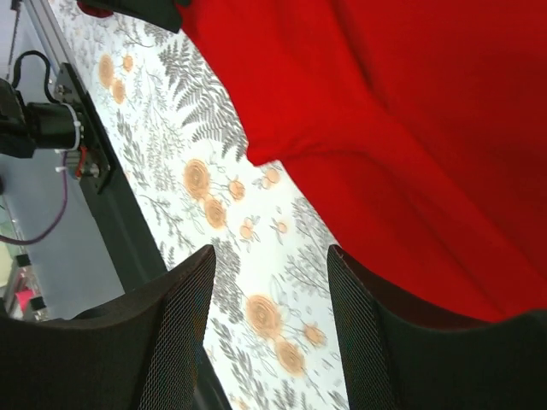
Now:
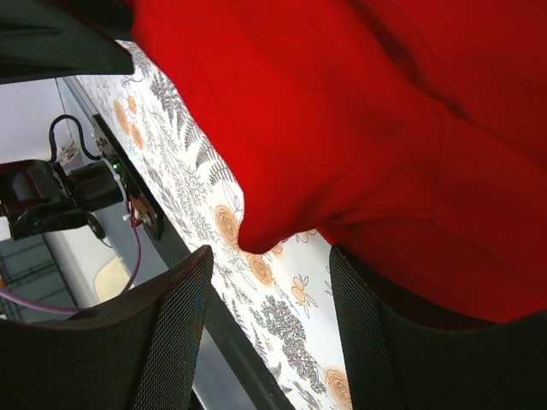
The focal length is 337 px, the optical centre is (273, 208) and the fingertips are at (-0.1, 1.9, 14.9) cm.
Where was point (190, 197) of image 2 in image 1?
[162, 151]
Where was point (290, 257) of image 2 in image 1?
[248, 202]
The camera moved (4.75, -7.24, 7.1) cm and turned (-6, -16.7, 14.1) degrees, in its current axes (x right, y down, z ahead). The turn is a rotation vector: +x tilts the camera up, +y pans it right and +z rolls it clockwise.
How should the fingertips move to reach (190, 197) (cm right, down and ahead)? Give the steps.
Same point in image 1: (162, 151)
Lens distortion: small
Without the rotation = (162, 151) rotated by (6, 16.7, -14.1) degrees = (248, 135)
Parallax in y = 135 - 197 = -62 px
Pixels from centre = 135 - 208 = -73 px
Depth = (focal length × move down - pixels from centre × move ahead) / parallax = (337 × (-7.24) - (-73) × 7.1) / (-62) = (-2439.88 - (-518.3)) / (-62) = -1921.58 / (-62) = 31.0 cm
Right of the camera = (x - centre x) × depth / focal length = (190 - 273) × 31.0 / 337 = -7.6 cm
Down from the camera = (y - centre y) × depth / focal length = (197 - 208) × 31.0 / 337 = -1.0 cm
Offset = (right, down, depth) - fingertips = (-7.6, -1.0, 31.0) - (-0.1, 1.9, 14.9) = (-7.5, -2.9, 16.1) cm
Is that point where the fingertips would close? no
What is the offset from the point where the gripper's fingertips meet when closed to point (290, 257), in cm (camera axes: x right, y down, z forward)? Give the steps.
Same point in image 1: (248, 202)
Lens distortion: small
Without the rotation = (248, 202) rotated by (6, 16.7, -14.1) degrees = (341, 160)
Parallax in y = 160 - 257 = -97 px
Pixels from centre = 160 - 208 = -48 px
Depth = (focal length × move down - pixels from centre × move ahead) / parallax = (337 × (-7.24) - (-48) × 7.1) / (-97) = (-2439.88 - (-340.8)) / (-97) = -2099.08 / (-97) = 21.6 cm
Right of the camera = (x - centre x) × depth / focal length = (290 - 273) × 21.6 / 337 = 1.1 cm
Down from the camera = (y - centre y) × depth / focal length = (257 - 208) × 21.6 / 337 = 3.1 cm
Offset = (right, down, depth) - fingertips = (1.1, 3.1, 21.6) - (-0.1, 1.9, 14.9) = (1.2, 1.2, 6.7) cm
Is that point where the fingertips would close? no
